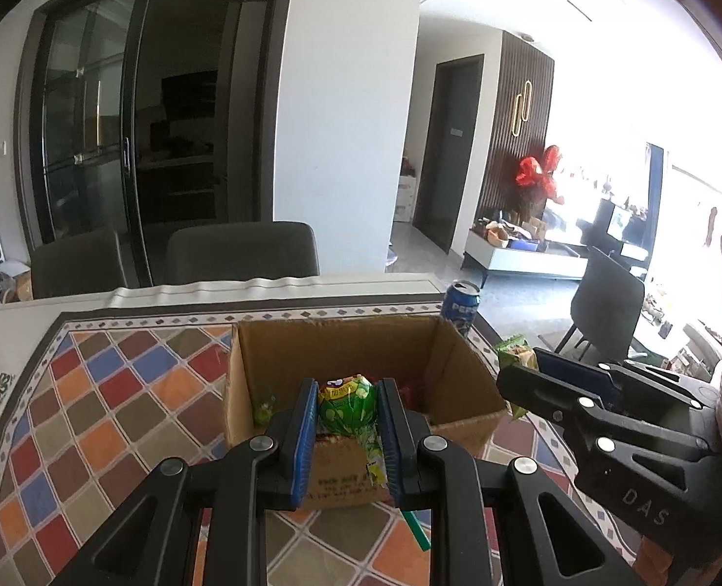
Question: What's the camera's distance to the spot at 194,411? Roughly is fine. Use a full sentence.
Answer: Along the camera's viewing axis, the spot at 194,411 is 338mm out.

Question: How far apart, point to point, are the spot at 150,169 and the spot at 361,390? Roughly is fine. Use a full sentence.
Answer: The Euclidean distance from the spot at 150,169 to the spot at 361,390 measures 3501mm.

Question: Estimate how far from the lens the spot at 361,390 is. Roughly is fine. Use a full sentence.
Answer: From the lens, the spot at 361,390 is about 112mm away.

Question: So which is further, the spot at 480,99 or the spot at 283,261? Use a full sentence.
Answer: Of the spot at 480,99 and the spot at 283,261, the one farther from the camera is the spot at 480,99.

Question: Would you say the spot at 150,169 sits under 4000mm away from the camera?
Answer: Yes.

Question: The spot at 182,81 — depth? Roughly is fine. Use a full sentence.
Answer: The photo places the spot at 182,81 at a depth of 2222mm.

